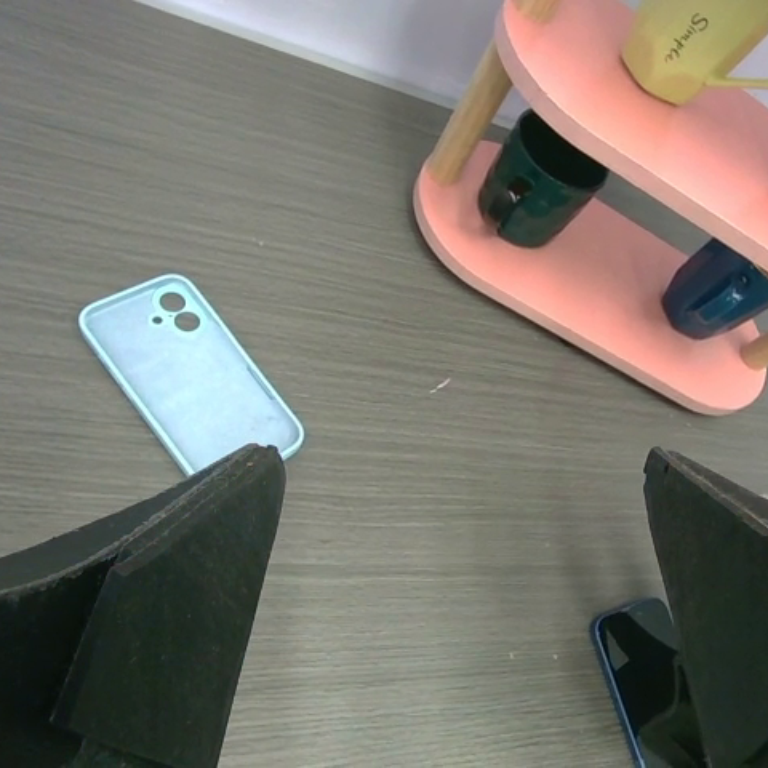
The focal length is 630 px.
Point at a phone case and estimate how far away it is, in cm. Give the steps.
Location: (188, 370)
Opposite edges: (141, 416), (239, 344)
Apparent size = sqrt((239 - 141)^2 + (416 - 344)^2) = 122 px
Real size: about 7.9 cm
Depth = focal length * real size / apparent size = 630 * 7.9 / 122 = 40.8 cm
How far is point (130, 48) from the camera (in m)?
0.51
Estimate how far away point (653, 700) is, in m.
0.44
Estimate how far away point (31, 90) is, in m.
0.45
